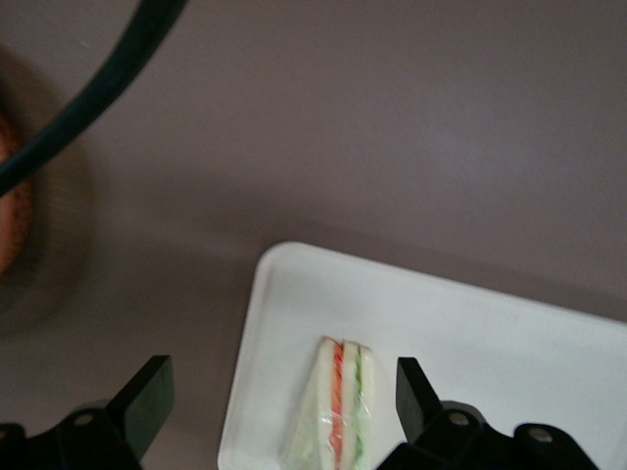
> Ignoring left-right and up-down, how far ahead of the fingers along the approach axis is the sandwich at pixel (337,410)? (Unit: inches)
roughly 5 in
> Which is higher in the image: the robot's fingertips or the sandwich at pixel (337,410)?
the robot's fingertips
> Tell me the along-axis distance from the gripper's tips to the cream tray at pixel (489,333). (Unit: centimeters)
roughly 16 cm
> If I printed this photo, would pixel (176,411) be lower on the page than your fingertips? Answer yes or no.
yes
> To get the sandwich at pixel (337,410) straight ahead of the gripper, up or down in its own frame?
down
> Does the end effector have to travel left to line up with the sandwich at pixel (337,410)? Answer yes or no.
no
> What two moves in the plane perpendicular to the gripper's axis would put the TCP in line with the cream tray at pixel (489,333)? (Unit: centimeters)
right: 17 cm, down: 6 cm
